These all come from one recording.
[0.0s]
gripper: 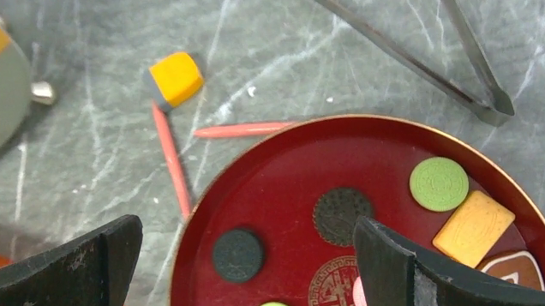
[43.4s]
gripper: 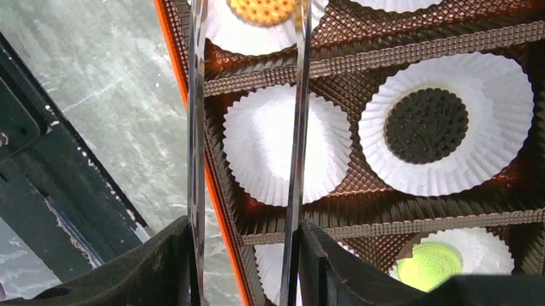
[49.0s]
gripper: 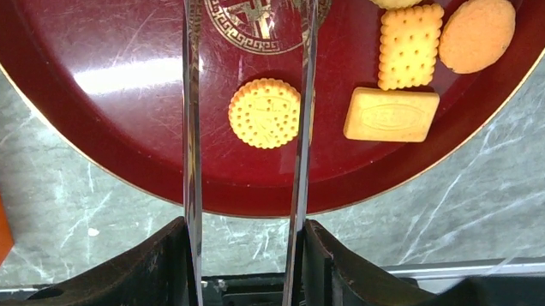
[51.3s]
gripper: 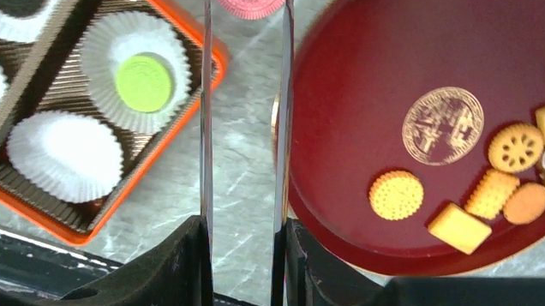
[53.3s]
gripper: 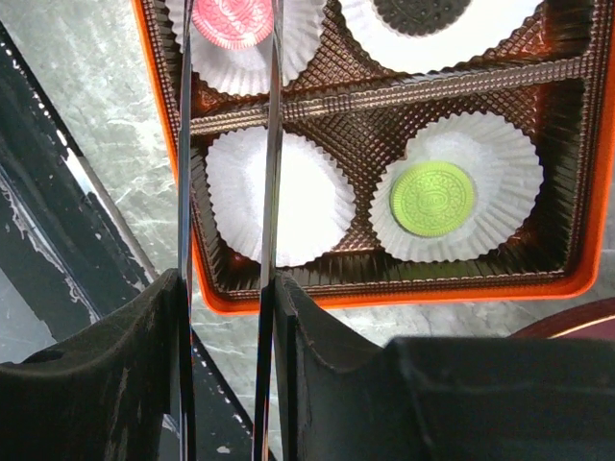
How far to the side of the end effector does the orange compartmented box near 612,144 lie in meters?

0.159 to the right

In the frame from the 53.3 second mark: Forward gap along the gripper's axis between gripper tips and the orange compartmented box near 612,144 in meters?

0.057

